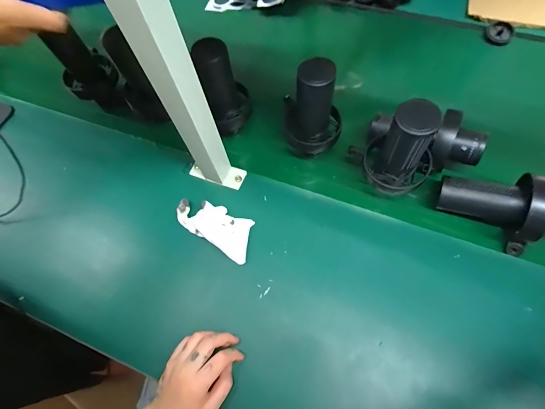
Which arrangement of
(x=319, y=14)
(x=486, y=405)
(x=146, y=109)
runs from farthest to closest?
1. (x=319, y=14)
2. (x=146, y=109)
3. (x=486, y=405)

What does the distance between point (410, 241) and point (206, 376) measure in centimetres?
36.5

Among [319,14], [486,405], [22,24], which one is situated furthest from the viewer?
[319,14]

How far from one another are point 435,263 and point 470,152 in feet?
0.585

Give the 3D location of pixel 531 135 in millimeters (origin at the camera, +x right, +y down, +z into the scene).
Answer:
(1197, -318, 1364)

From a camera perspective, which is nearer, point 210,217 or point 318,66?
point 318,66

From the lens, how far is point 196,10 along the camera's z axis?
0.687 m

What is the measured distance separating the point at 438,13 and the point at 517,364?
69.6cm

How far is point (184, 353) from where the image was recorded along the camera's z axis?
0.385 m

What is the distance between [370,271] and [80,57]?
67.2cm

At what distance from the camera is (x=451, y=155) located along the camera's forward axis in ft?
1.511

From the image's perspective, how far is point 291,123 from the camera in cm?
49.6

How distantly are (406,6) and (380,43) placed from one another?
145mm

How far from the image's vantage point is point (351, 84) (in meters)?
0.605

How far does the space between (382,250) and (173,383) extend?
37.7 centimetres

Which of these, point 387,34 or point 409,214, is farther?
point 387,34

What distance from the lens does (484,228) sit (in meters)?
0.482

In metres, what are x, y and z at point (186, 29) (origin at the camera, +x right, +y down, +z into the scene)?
(-0.183, -0.372, 0.627)

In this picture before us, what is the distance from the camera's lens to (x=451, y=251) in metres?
0.454

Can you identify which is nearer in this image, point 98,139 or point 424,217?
point 424,217

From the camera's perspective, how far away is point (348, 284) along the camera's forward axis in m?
0.562

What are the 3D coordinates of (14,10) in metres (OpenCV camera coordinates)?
(-0.243, -0.182, 0.278)

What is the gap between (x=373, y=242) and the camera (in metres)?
0.520
